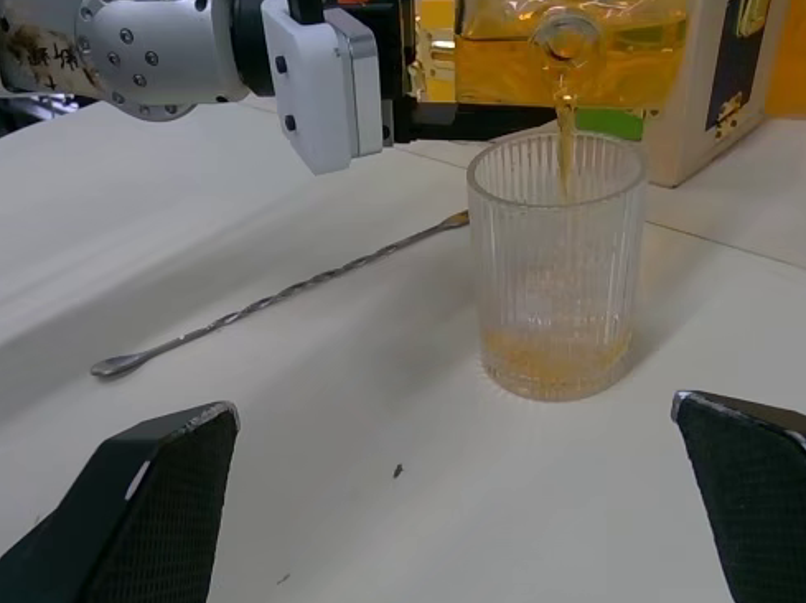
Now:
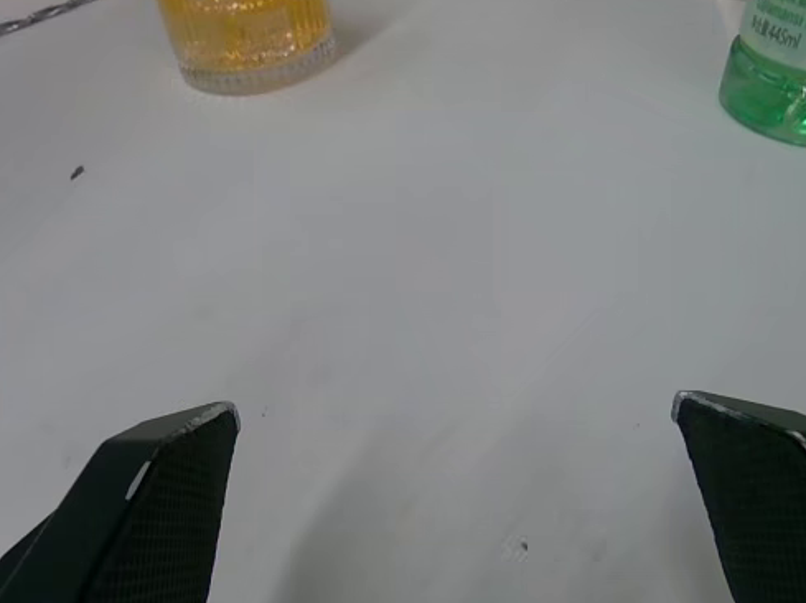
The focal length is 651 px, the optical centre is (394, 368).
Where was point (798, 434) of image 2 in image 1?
on the gripper
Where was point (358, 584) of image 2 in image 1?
out of view
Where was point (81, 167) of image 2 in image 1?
[400, 465]
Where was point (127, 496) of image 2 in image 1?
on the gripper
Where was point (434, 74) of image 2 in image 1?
hidden
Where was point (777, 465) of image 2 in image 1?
on the gripper
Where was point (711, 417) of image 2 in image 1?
on the gripper
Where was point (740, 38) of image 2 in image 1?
out of view
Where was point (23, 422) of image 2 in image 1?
out of view
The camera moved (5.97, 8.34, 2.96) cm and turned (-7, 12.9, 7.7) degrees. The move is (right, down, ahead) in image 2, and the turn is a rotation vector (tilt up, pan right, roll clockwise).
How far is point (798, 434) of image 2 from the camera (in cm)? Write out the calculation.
Same point in image 1: it moves with the camera, so can't triangulate
Depth by eye ≈ 7.5 cm
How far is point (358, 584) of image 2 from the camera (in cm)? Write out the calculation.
Same point in image 1: out of view, so can't triangulate
Depth by eye ≈ 12.3 cm
